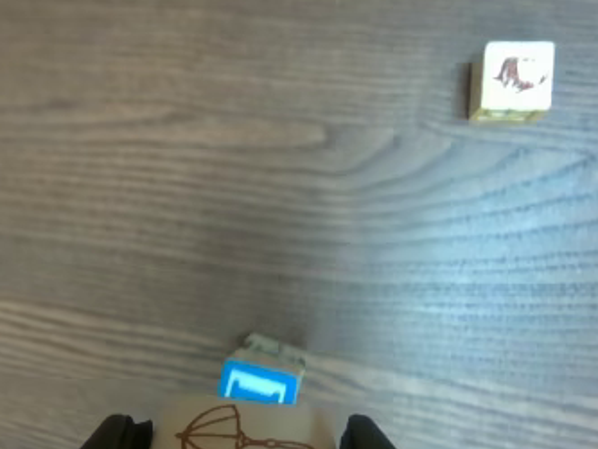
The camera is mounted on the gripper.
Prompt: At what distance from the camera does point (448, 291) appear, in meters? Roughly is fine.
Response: 0.31m

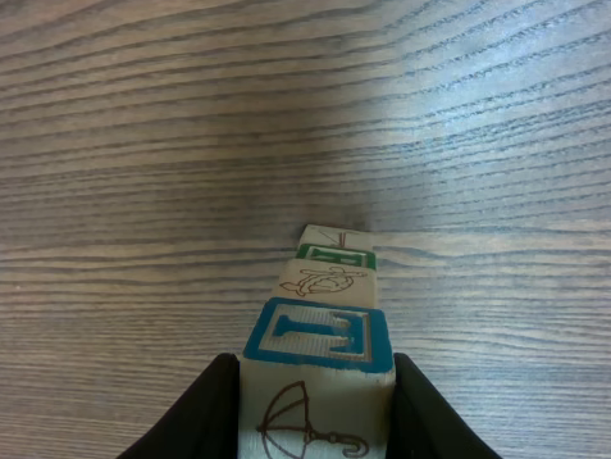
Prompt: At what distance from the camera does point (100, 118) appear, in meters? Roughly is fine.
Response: 0.20m

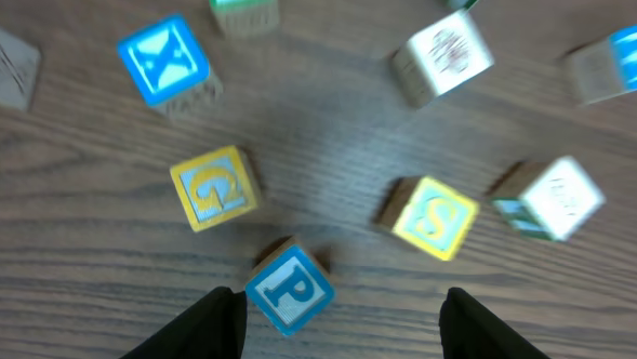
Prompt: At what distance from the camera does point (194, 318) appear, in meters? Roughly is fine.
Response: 0.07m

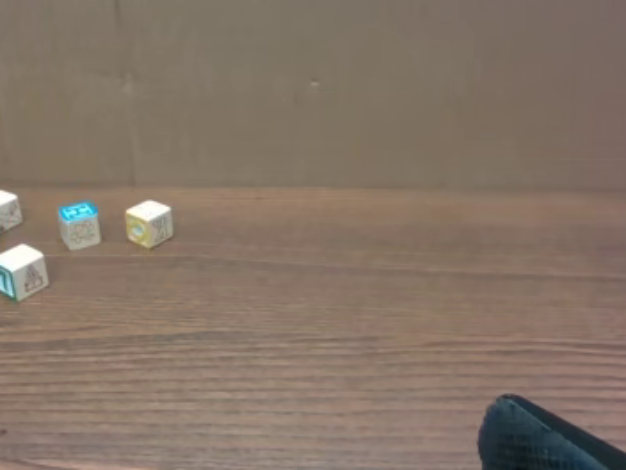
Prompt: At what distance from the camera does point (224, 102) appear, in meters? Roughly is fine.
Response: 0.60m

